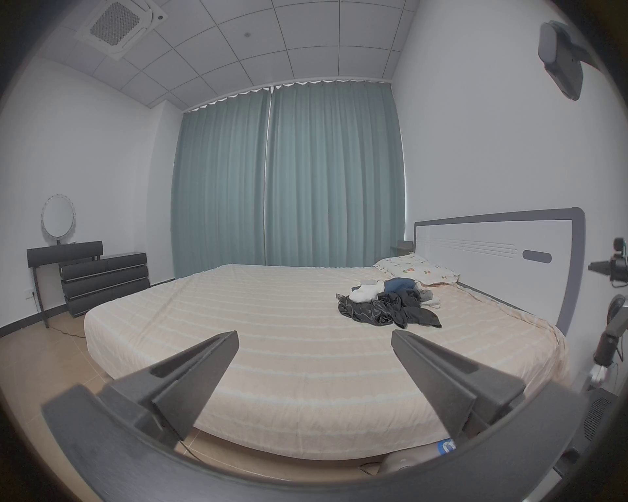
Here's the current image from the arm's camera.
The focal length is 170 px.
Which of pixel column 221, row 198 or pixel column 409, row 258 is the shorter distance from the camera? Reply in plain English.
Comparing pixel column 221, row 198 with pixel column 409, row 258, the nearer to the camera is pixel column 409, row 258.
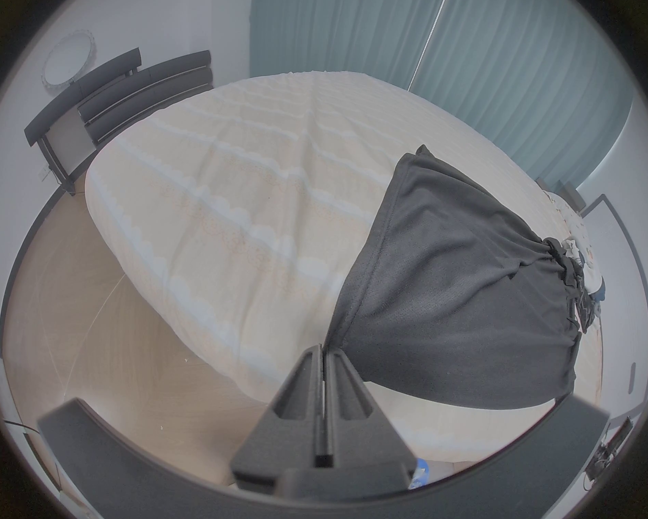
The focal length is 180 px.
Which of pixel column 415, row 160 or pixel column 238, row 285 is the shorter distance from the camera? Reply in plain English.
Comparing pixel column 415, row 160 with pixel column 238, row 285, the nearer to the camera is pixel column 238, row 285.
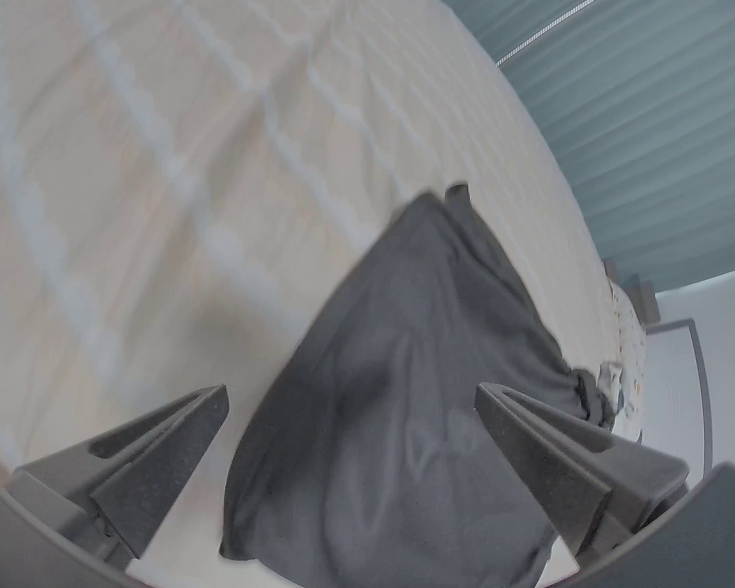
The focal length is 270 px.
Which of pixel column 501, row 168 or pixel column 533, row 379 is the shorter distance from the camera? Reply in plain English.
Comparing pixel column 501, row 168 with pixel column 533, row 379, the nearer to the camera is pixel column 533, row 379.
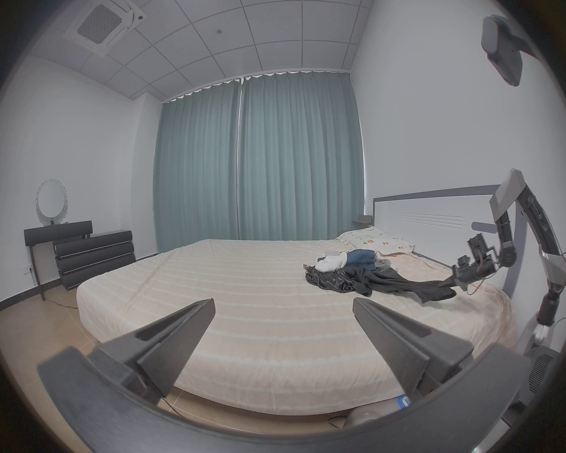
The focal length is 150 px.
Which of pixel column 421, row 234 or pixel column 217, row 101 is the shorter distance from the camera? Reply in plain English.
Comparing pixel column 421, row 234 with pixel column 217, row 101, the nearer to the camera is pixel column 421, row 234.
